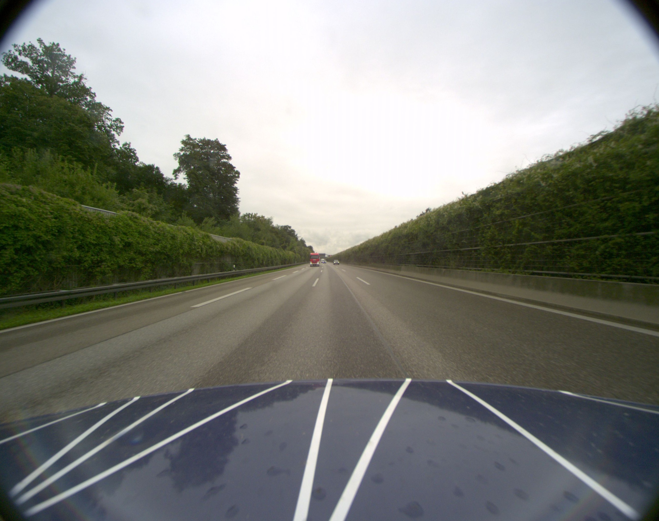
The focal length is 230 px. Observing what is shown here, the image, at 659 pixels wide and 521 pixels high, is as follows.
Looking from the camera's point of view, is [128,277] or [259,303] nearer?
[259,303]

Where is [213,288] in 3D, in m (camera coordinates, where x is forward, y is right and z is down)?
(15.90, -8.03, 1.72)

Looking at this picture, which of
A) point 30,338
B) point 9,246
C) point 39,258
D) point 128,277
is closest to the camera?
point 30,338

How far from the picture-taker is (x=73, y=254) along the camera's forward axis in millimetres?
9638

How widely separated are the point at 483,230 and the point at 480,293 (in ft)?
9.76

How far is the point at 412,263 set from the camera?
20661mm

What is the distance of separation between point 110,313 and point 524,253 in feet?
51.0

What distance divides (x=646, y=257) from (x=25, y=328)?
1595 cm

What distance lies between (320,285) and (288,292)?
3350 millimetres

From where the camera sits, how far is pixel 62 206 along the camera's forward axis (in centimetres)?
935

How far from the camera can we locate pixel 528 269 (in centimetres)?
851

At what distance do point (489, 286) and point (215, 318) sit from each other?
1027cm

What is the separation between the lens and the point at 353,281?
17245mm

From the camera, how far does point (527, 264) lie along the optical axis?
834cm

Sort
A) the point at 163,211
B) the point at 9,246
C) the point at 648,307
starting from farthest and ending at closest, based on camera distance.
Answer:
1. the point at 163,211
2. the point at 9,246
3. the point at 648,307

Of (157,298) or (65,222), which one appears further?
(157,298)

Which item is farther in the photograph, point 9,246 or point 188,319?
point 9,246

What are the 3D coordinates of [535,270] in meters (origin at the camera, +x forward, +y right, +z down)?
(8.25, 7.28, 0.26)

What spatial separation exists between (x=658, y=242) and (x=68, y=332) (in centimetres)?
1425

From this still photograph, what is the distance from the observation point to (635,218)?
17.4 feet

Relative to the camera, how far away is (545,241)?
765 centimetres

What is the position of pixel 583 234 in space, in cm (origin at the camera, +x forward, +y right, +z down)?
(639, 698, -79)

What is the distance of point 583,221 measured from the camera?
21.0 feet
